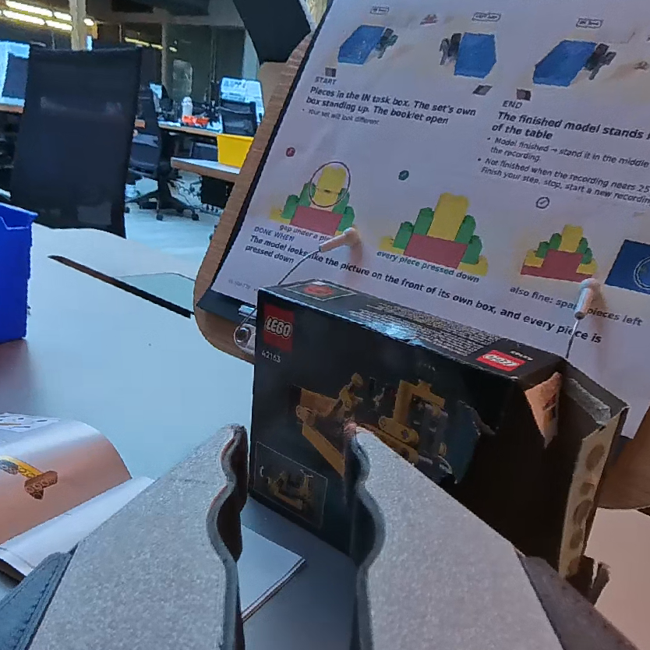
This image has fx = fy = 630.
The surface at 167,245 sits 481.5 cm from the camera.
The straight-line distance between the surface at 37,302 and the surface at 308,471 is 44.7 cm.
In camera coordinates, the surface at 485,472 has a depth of 25.1 cm.
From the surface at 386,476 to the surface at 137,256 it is 86.2 cm.
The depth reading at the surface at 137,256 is 92.1 cm.
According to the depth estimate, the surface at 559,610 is 7.9 cm from the camera.
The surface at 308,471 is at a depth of 32.3 cm.
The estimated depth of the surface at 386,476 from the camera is 11.1 cm.
